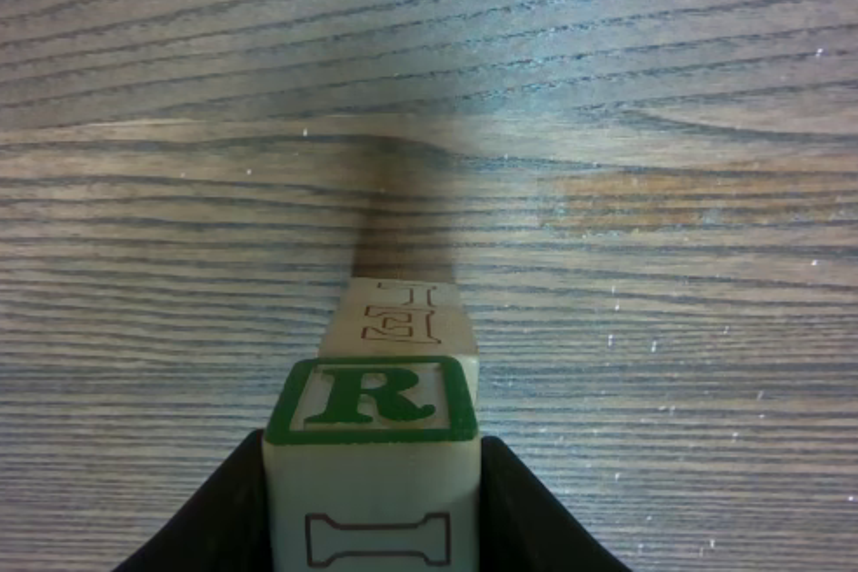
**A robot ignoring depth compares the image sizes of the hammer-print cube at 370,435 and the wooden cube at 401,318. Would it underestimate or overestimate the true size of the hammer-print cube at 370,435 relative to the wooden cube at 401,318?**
overestimate

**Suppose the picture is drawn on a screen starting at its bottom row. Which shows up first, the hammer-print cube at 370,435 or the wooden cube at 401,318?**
the hammer-print cube

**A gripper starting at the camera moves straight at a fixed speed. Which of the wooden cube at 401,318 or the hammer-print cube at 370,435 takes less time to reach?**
the hammer-print cube

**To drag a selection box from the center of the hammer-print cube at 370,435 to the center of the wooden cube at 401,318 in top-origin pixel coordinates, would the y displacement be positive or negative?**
negative

